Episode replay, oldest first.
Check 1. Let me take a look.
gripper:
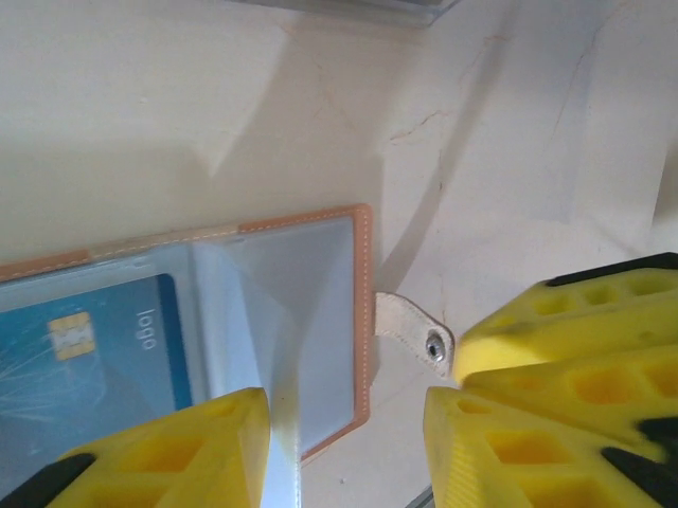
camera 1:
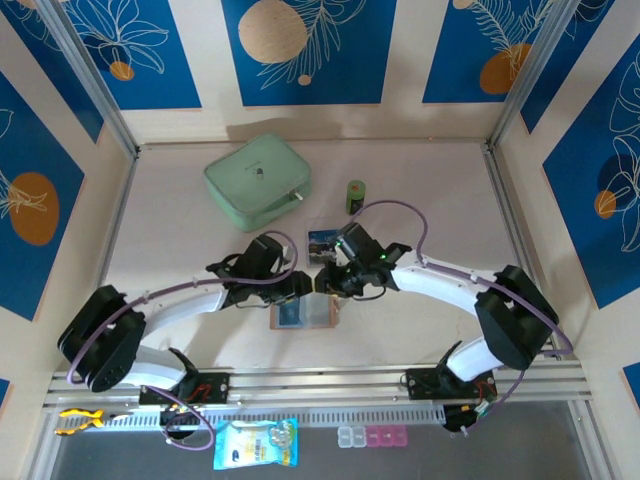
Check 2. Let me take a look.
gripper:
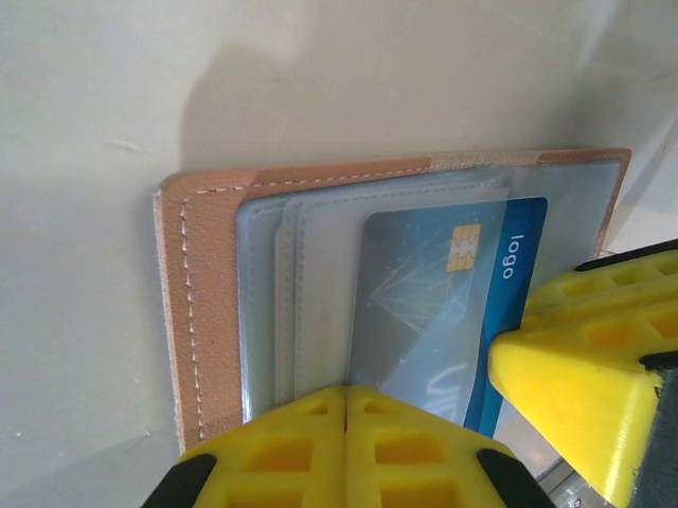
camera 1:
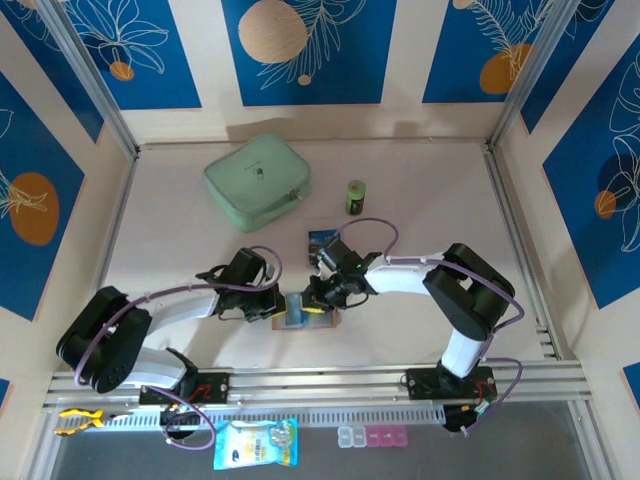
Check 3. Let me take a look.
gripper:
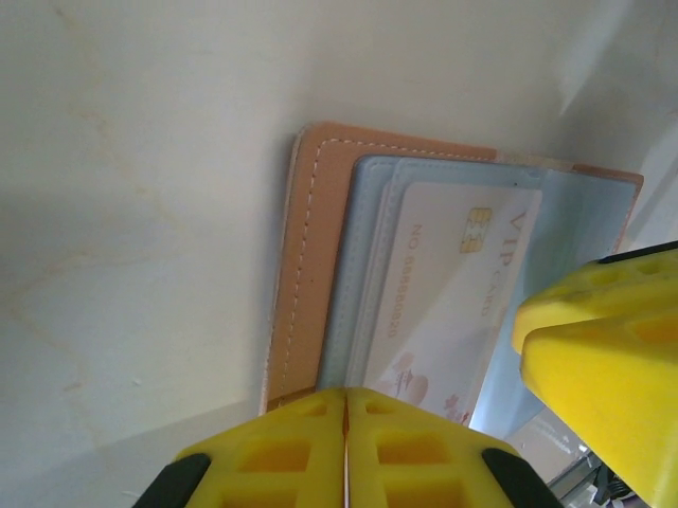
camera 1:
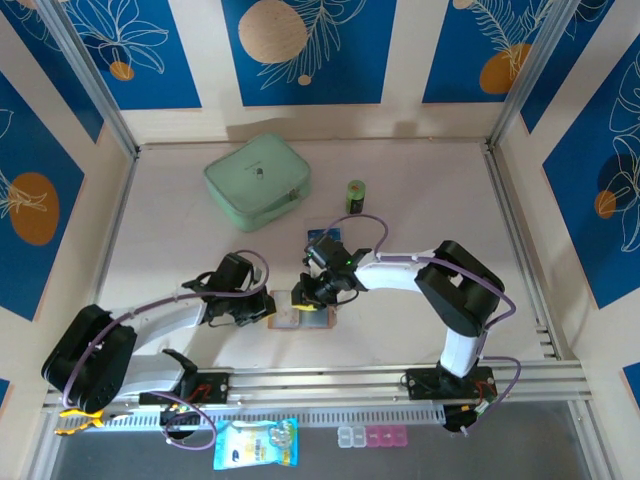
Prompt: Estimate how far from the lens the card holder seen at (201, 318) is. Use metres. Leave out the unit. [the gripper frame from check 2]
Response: 0.069

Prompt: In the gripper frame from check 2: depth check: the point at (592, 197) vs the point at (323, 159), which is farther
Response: point at (592, 197)

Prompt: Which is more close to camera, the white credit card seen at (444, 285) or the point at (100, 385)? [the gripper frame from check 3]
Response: point at (100, 385)

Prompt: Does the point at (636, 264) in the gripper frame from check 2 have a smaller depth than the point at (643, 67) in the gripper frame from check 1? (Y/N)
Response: Y

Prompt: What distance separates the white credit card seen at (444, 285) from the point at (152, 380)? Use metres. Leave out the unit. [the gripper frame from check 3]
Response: 0.067

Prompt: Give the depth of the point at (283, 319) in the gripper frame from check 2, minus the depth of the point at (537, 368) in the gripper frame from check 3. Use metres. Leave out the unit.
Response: -0.029

